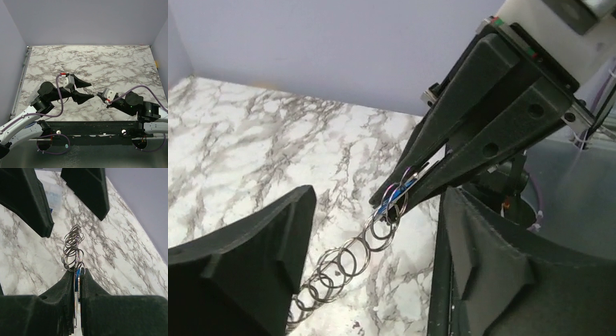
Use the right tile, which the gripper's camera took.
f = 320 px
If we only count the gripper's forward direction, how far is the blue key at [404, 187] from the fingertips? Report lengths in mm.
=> 28 mm
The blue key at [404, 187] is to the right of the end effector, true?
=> Yes
